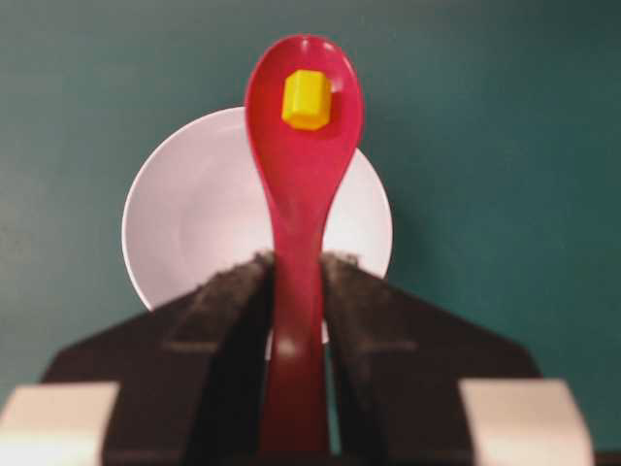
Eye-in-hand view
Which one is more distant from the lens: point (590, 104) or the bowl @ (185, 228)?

point (590, 104)

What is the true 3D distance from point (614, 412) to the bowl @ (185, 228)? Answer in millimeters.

about 299 mm

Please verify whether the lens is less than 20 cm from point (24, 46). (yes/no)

no

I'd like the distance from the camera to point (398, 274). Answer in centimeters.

about 42.8 cm

